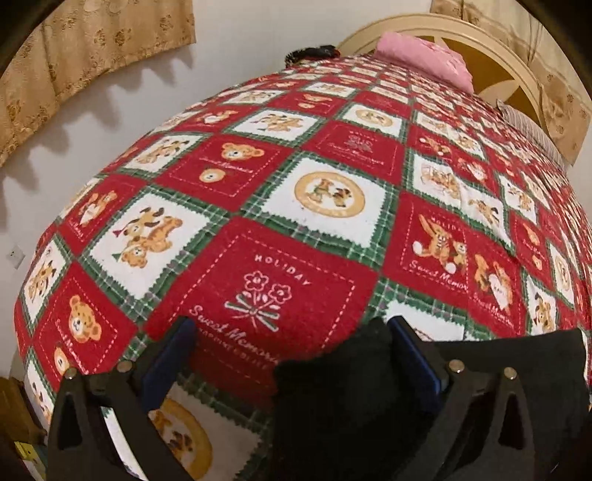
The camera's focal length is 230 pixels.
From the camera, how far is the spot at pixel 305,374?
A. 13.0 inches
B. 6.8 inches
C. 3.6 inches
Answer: C
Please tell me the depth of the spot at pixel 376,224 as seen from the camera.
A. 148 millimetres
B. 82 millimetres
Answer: A
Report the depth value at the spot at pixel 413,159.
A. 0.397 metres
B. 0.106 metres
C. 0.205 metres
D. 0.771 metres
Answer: C
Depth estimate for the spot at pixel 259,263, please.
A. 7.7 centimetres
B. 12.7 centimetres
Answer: B
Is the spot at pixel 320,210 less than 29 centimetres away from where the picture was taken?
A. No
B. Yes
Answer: B
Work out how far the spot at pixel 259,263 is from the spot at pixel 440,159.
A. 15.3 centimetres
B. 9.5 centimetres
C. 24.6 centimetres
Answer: C
